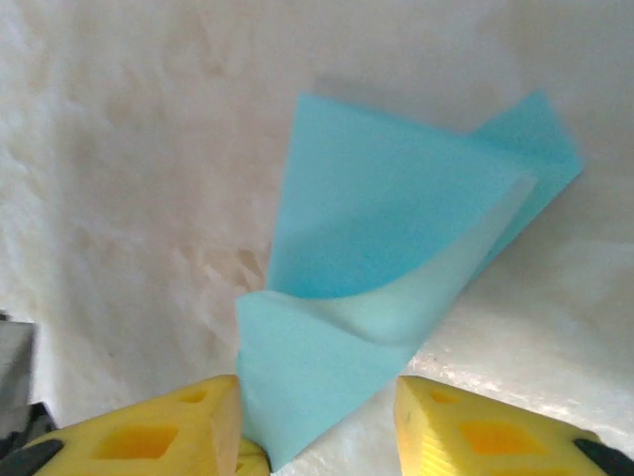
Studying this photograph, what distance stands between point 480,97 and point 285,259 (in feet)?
0.27

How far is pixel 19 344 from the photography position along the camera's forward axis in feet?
0.43

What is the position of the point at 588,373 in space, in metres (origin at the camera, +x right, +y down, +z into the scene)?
(0.065, 0.032, 0.099)

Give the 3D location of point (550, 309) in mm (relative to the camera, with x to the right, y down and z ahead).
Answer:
(56, 17, 101)

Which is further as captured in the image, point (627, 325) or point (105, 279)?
point (105, 279)

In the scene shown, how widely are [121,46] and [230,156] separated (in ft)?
0.26

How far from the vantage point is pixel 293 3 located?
12.6cm

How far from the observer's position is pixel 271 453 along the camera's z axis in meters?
0.17

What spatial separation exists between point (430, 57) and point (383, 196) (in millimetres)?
38

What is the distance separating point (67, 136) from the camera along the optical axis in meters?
0.23

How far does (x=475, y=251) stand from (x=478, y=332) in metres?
0.02

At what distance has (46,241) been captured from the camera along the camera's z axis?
271mm

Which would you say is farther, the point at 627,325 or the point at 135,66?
the point at 135,66

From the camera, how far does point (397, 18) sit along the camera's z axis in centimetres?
10.9

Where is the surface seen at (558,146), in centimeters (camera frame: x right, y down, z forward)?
(5.4, -2.1, 9.3)

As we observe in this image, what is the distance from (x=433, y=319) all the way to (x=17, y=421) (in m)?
0.15

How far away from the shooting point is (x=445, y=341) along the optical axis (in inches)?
4.70

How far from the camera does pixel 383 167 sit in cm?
11.8

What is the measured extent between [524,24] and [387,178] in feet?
0.16

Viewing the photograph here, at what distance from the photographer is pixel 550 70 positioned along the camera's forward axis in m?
0.09

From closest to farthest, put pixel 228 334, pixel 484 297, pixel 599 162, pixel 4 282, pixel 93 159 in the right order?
pixel 599 162
pixel 484 297
pixel 228 334
pixel 93 159
pixel 4 282

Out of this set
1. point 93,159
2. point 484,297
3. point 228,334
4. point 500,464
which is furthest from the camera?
point 93,159
